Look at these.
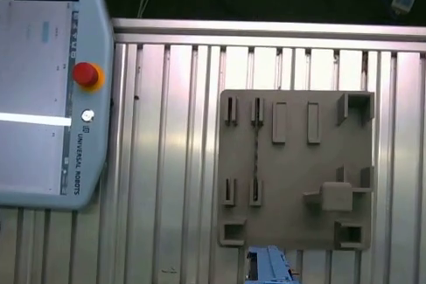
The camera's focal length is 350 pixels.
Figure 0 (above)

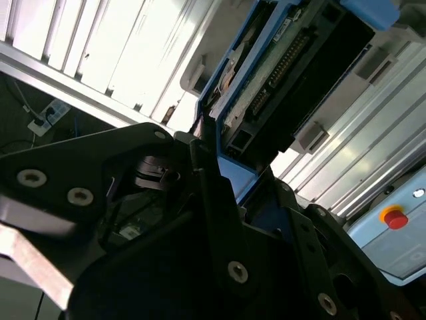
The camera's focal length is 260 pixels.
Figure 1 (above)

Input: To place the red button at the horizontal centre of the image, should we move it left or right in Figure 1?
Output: Left.
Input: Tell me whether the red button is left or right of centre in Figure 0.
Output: Left.
